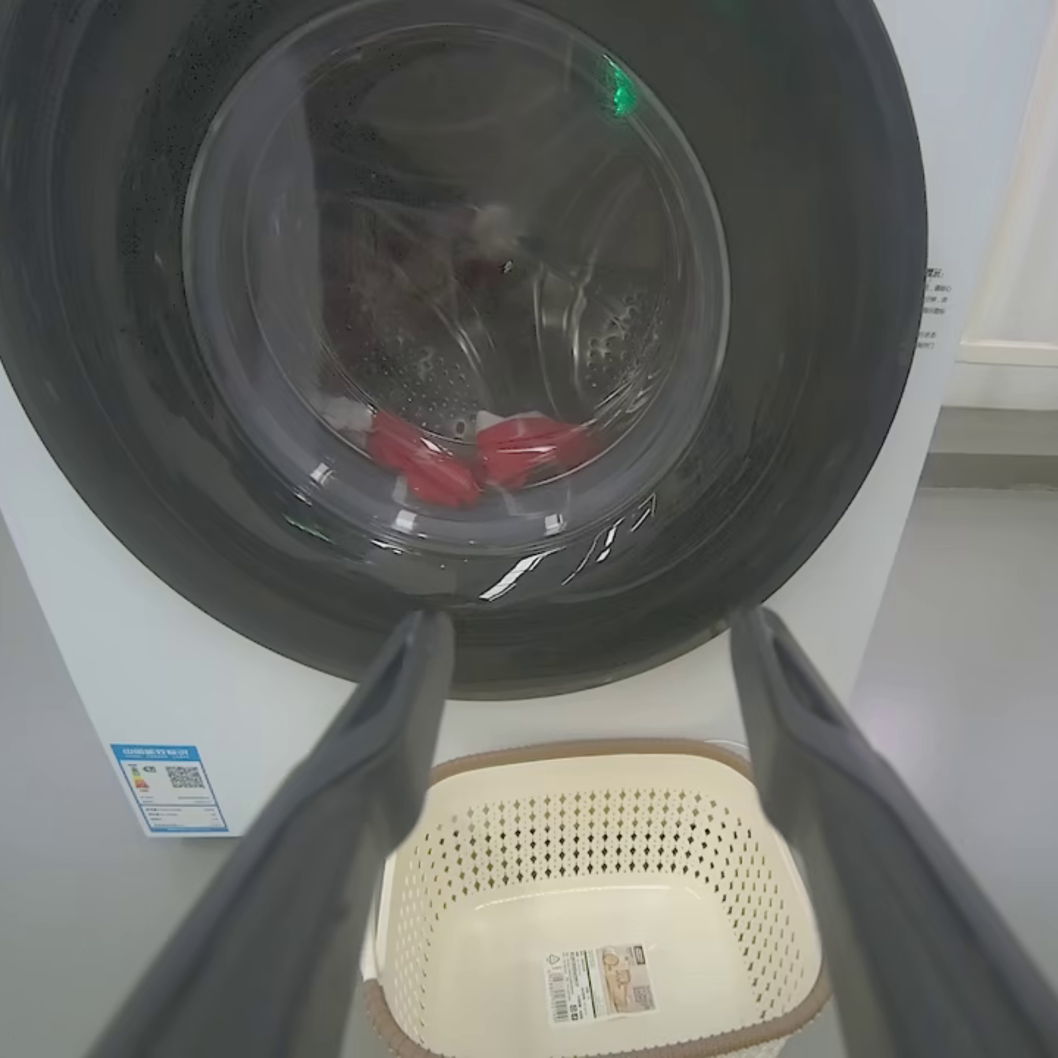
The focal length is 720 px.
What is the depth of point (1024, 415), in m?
1.426
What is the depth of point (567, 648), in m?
0.457
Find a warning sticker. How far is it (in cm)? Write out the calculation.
Position in the image: (600, 986)
Opposite edges: (545, 991), (650, 977)
Span in pixels = √((650 - 545)² + (991 - 977)²) = 106 px
Real span ≈ 7.7 cm
Distance from the camera = focal length × real span / span in pixels = 720 × 7.7 / 106 = 52.3 cm
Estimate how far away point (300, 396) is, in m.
0.484
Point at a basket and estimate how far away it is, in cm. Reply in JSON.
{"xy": [594, 913], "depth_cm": 56.4}
